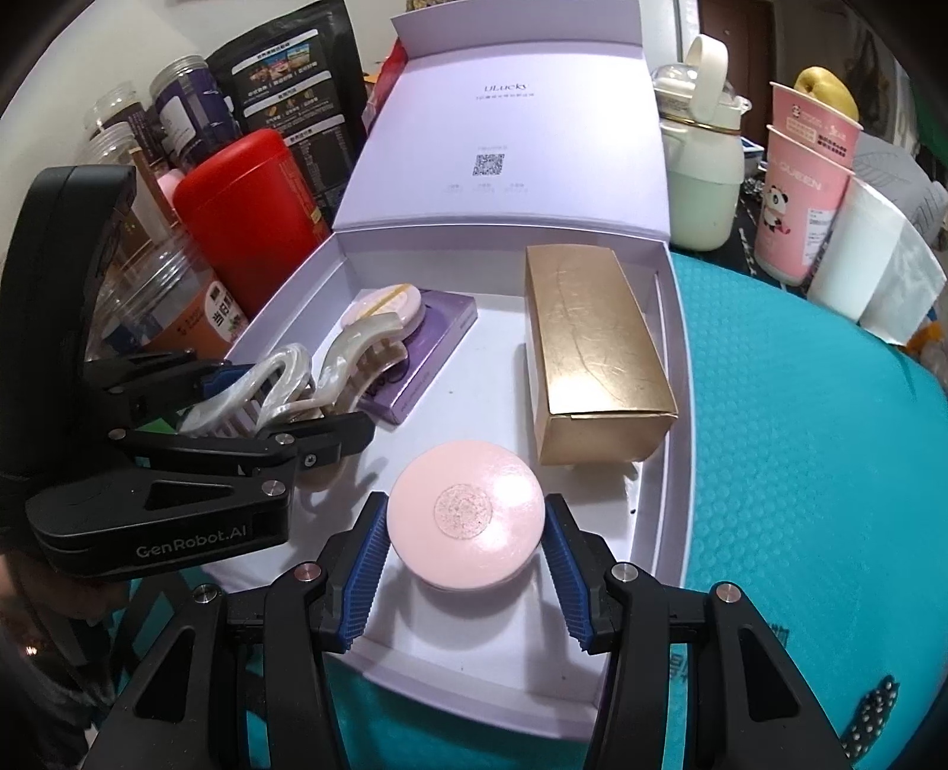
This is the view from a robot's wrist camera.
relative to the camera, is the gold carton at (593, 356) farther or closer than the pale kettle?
Closer.
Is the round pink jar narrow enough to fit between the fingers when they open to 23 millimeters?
Nope.
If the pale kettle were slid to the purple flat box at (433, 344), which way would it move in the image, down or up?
Down.
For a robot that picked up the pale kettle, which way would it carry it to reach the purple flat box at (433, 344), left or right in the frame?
Left.
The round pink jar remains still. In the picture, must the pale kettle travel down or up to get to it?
Down.
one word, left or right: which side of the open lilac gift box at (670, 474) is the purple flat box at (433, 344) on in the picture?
Left.
